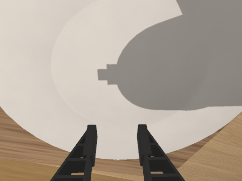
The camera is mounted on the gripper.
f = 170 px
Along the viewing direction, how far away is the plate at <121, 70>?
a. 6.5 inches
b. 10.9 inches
a. 6.5 inches
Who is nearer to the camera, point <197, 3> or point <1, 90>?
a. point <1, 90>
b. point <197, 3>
b. point <197, 3>
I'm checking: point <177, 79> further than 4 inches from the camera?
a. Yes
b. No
a. Yes
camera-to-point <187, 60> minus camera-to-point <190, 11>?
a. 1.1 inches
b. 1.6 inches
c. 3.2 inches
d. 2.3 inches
a. 1.1 inches
